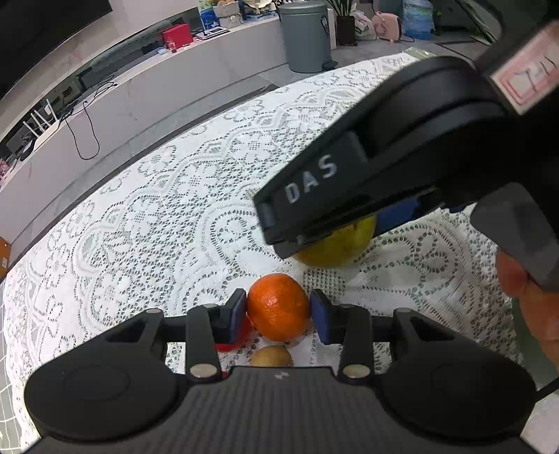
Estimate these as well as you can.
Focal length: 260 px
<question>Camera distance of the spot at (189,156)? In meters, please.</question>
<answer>Around 0.302 m.</answer>
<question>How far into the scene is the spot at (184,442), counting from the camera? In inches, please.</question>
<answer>Around 1.4 in.</answer>
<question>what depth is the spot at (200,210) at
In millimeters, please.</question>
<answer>Around 252 mm.</answer>
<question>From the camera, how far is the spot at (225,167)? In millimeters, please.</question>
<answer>Around 278 mm.</answer>
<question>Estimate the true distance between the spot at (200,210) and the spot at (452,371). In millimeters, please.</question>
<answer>Around 245 mm.</answer>
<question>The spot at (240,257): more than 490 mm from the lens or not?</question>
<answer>No.</answer>
